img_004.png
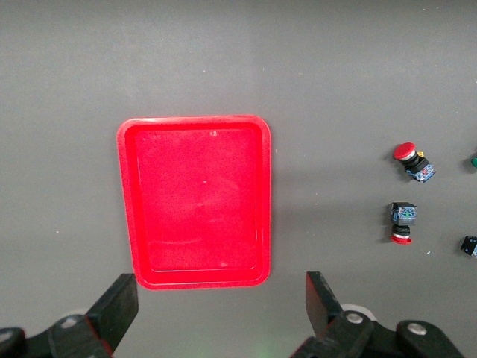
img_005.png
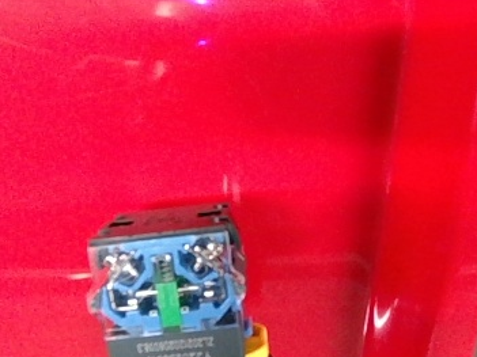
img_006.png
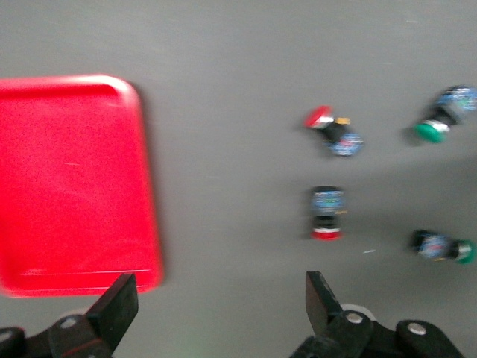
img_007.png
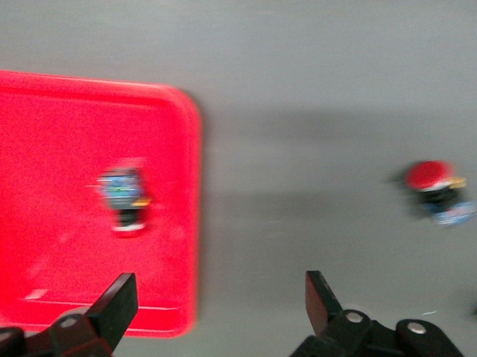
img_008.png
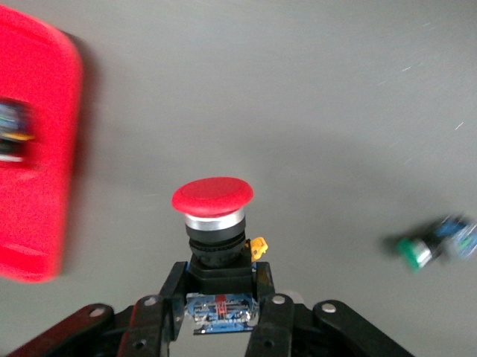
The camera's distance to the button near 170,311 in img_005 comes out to 5.0 in.
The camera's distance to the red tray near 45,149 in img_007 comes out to 12.3 in.
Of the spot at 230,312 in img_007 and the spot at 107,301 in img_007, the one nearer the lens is the spot at 107,301 in img_007.
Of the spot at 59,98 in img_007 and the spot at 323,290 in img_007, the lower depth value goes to the spot at 323,290 in img_007.
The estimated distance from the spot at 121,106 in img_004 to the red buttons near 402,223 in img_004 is 22.5 in.
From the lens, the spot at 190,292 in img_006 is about 19.2 in away.
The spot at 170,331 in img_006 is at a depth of 19.9 in.
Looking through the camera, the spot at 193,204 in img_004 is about 21.9 in away.
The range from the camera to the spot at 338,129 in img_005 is 6.2 in.
